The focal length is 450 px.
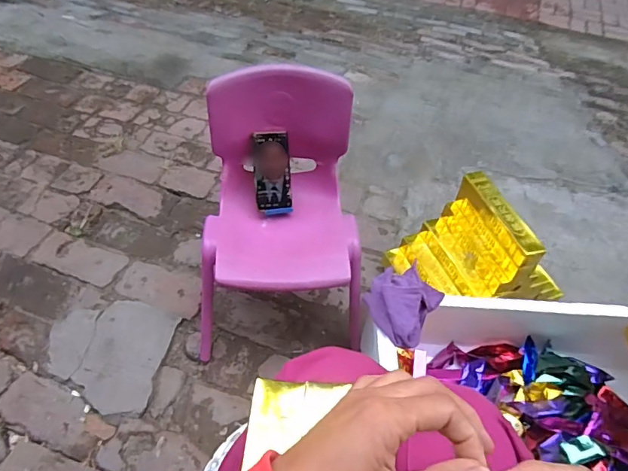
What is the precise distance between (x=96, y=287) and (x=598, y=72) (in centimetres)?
222.0

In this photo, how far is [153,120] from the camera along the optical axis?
4.650ft

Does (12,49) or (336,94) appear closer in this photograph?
(336,94)

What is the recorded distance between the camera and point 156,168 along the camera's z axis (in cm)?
126.5

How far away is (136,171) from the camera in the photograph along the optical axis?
1250 mm

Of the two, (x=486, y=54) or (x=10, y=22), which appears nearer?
(x=10, y=22)

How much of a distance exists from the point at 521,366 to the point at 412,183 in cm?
59.3

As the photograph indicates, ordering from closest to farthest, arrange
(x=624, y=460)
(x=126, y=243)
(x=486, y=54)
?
(x=624, y=460) < (x=126, y=243) < (x=486, y=54)

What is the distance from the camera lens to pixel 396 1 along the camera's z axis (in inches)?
100.39

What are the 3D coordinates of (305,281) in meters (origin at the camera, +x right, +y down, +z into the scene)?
(-0.017, 0.083, 0.810)

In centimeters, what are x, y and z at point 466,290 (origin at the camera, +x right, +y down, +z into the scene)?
(31.2, 11.4, 95.1)

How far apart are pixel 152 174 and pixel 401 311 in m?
0.823

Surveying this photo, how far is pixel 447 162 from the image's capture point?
4.447ft

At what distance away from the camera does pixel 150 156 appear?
50.76 inches

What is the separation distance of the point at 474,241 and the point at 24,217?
109.3cm

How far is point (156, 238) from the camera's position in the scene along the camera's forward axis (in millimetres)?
1147

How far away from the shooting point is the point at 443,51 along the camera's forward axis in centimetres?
205.5

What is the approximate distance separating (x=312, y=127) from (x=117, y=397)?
66.4 cm

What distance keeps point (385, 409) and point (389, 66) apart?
1803mm

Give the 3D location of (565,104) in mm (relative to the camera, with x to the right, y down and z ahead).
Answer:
(938, -489, 1756)

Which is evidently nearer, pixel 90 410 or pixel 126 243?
pixel 90 410

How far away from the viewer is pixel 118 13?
6.236ft

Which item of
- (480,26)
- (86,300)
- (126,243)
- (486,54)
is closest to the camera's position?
(86,300)
